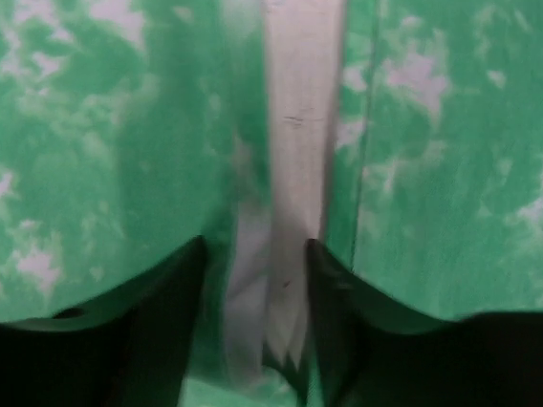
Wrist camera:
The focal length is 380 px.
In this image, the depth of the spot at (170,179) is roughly 5.7 in.
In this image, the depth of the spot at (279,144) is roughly 5.5 in.
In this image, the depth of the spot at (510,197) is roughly 5.4 in.
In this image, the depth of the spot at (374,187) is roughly 5.5 in.
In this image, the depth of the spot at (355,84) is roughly 5.2 in.
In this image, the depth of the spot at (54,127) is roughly 5.7 in.
